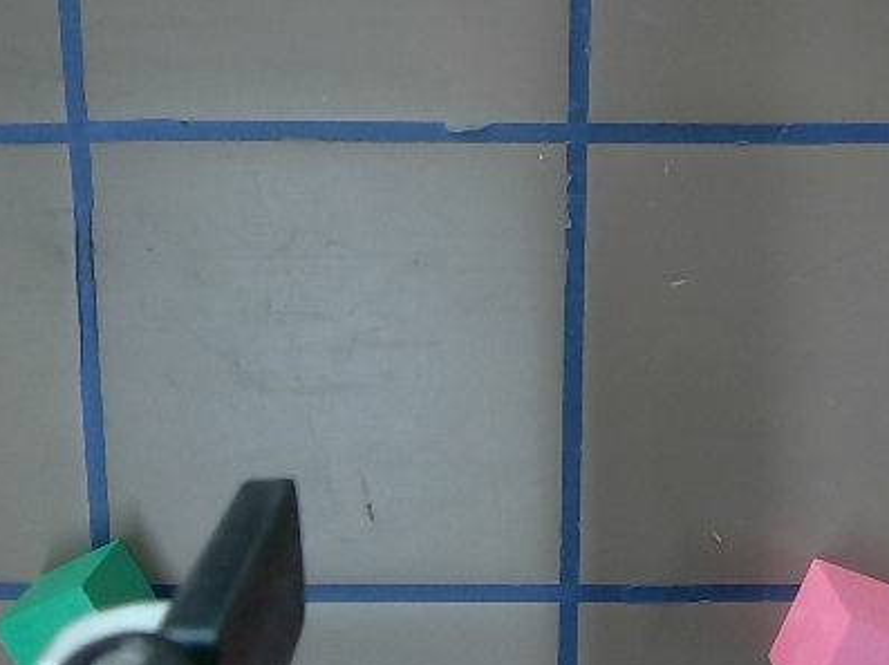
the green cube near <104, 578> relative offset (hand frame):
left by 226 millimeters / down by 189 millimeters / forward by 305 millimeters
the pink cube near <861, 661> relative offset (hand frame):
right by 129 millimeters / down by 212 millimeters / forward by 282 millimeters
